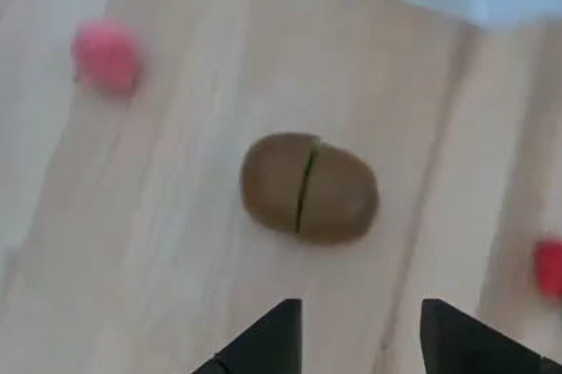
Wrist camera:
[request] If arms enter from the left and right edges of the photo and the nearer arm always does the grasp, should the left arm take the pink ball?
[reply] yes
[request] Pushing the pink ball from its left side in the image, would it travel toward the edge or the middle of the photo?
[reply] the middle
